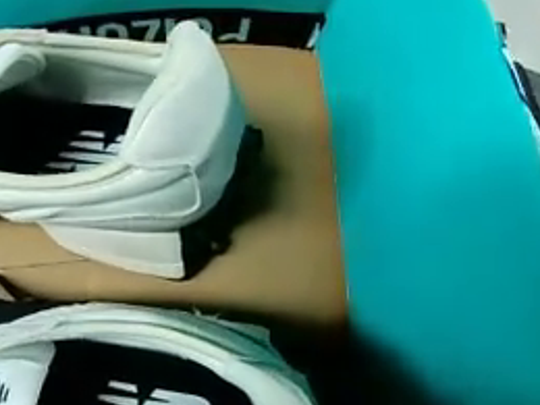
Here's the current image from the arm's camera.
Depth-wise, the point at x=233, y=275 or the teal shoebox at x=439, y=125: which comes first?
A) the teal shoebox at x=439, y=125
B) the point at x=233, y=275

A)

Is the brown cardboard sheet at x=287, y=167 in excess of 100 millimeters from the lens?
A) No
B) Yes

B)

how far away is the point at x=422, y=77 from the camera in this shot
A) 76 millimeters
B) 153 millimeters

B)

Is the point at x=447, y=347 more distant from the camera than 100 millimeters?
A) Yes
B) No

A)

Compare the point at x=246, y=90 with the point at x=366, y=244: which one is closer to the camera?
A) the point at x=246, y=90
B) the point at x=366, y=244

B)

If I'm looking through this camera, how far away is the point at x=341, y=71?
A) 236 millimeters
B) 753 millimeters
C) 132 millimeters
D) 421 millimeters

A)

